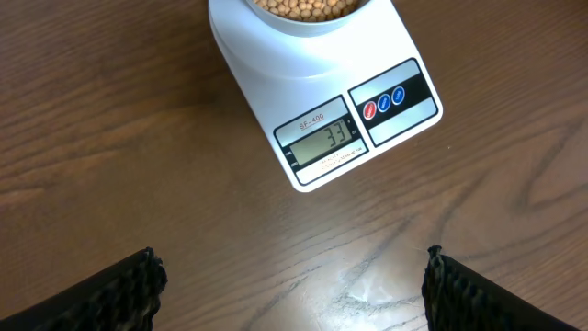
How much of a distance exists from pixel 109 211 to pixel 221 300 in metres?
0.127

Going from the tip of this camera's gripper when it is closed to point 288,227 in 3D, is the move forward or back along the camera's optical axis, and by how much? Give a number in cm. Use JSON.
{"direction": "forward", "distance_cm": 17.6}

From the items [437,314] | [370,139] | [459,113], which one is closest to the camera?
[437,314]

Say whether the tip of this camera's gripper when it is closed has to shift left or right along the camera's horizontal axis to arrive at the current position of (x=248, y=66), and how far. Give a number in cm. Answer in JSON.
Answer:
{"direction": "left", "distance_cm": 3.7}

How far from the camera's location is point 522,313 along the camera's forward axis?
6.4cm

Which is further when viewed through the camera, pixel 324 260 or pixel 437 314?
pixel 324 260

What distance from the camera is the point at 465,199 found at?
11.00 inches

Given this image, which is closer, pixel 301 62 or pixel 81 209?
pixel 301 62

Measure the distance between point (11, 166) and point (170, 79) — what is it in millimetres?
159

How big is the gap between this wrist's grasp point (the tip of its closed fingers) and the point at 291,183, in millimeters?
162

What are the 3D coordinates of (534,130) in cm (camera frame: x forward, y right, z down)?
(28.5, 22.9, -3.5)

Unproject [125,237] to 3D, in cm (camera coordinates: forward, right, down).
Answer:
(26.4, -15.3, 6.3)

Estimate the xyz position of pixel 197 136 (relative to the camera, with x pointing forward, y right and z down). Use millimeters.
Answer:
(270, -89, -27)

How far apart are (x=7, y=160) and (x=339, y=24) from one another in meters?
0.307

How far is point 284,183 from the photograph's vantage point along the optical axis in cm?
27.2

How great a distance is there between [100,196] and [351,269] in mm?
235

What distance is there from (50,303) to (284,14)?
0.220m

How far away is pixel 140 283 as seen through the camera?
0.089 m

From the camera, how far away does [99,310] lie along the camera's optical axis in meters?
0.073

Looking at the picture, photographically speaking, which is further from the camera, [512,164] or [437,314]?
[512,164]

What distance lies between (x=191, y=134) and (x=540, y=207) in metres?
0.336

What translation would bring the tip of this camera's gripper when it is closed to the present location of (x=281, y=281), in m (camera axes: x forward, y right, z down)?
(0.174, -0.012, 0.070)

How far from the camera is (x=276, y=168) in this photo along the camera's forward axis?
272mm

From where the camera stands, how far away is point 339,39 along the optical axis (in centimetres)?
24.0

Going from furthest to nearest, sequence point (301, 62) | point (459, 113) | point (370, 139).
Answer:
point (459, 113), point (370, 139), point (301, 62)

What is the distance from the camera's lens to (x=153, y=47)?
271mm

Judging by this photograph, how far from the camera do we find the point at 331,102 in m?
0.254
